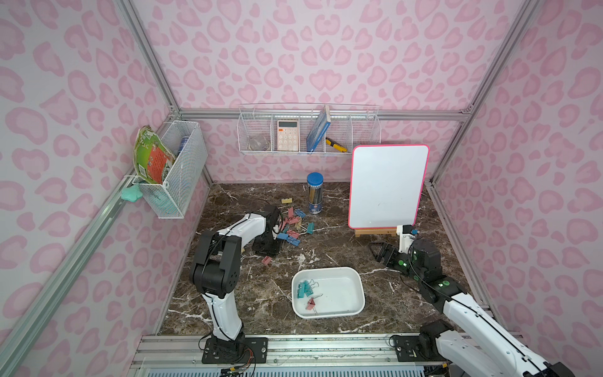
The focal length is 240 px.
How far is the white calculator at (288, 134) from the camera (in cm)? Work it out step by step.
Real size ≈ 12.9 cm
Opposite edges: (288, 119), (288, 150)
Apparent size = 150 - 119 = 31 px
Distance = focal length · real size / apparent size = 240 · 12.9 / 31 = 99.9 cm
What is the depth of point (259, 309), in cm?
83.4
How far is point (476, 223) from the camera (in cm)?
97.6
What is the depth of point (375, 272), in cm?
91.8
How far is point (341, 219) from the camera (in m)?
1.07
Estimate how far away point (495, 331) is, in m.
0.47
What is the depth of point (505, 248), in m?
0.83
